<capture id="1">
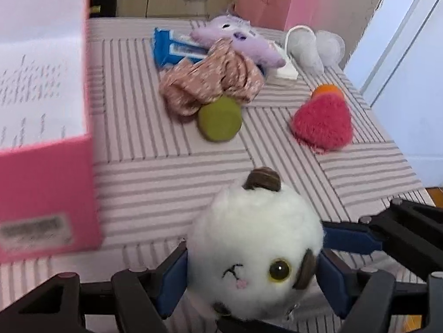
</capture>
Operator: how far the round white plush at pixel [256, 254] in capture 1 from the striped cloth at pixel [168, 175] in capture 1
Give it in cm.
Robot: approx. 15.2 centimeters
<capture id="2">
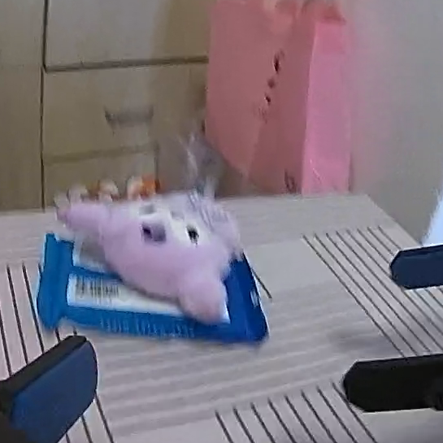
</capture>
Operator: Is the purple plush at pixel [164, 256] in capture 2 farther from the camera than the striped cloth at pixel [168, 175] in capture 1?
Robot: yes
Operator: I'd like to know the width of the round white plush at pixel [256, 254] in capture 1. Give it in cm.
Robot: approx. 7.4 centimeters
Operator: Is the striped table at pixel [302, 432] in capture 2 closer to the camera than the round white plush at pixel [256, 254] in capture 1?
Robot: no
